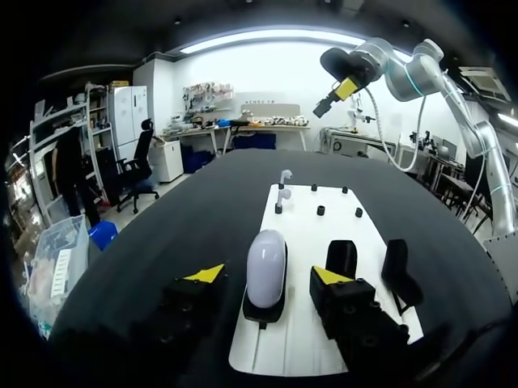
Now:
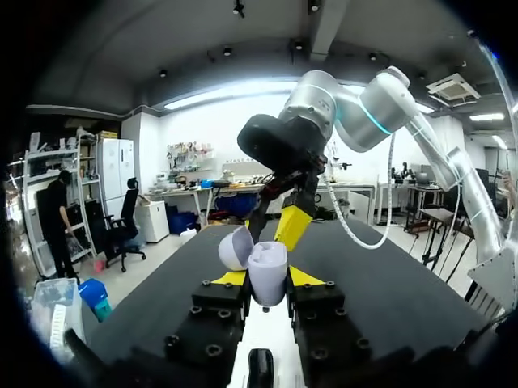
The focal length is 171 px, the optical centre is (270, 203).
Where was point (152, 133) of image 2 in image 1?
[166, 78]
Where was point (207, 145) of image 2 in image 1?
[226, 86]
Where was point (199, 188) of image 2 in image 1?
[216, 127]
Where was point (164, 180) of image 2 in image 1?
[179, 121]
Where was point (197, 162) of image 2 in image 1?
[215, 103]
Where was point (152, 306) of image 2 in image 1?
[174, 217]
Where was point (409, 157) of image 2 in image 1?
[432, 128]
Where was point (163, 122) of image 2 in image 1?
[179, 66]
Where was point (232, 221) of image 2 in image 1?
hidden
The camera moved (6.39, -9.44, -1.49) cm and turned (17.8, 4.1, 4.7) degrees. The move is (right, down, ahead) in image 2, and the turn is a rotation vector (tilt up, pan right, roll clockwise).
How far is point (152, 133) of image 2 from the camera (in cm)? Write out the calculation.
Same point in image 1: (166, 78)
Lens distortion: too large to triangulate
Estimated depth: about 291.6 cm
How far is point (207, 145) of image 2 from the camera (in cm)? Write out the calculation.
Same point in image 1: (226, 86)
Lens distortion: too large to triangulate
Estimated depth: about 305.8 cm
